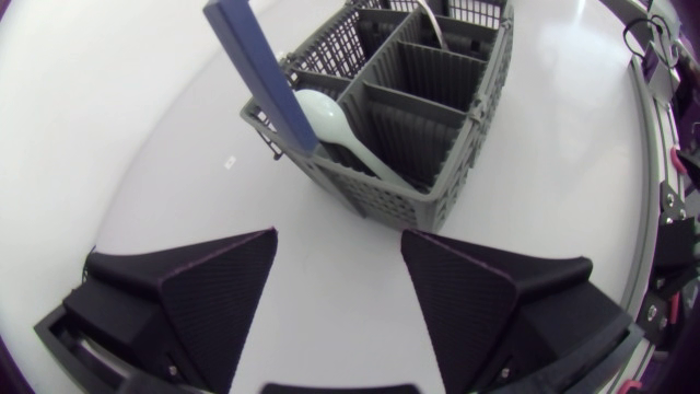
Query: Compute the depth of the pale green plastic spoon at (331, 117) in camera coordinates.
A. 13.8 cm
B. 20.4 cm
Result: A. 13.8 cm
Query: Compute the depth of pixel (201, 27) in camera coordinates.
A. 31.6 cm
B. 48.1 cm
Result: B. 48.1 cm
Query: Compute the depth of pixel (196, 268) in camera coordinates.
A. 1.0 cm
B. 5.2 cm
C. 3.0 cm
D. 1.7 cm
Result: B. 5.2 cm
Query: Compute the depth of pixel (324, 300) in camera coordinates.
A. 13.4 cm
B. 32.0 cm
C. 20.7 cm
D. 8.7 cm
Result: C. 20.7 cm
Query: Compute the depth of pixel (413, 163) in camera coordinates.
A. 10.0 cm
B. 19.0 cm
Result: B. 19.0 cm
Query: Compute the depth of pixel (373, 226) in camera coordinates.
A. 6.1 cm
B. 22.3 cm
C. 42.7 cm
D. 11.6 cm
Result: B. 22.3 cm
